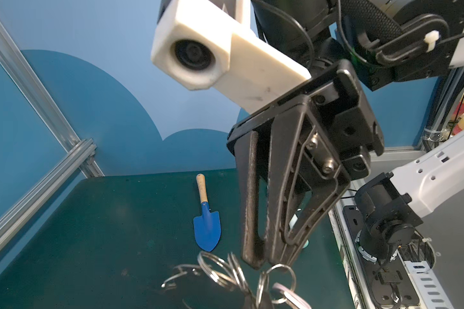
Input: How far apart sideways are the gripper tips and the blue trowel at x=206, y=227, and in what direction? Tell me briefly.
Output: For the blue trowel at x=206, y=227: 10.1 cm to the left.
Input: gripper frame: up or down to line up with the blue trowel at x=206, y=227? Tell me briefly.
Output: Move the gripper down.
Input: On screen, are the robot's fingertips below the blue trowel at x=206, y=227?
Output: Yes.
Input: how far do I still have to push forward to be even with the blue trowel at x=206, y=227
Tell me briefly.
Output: Close to 33.0 cm.
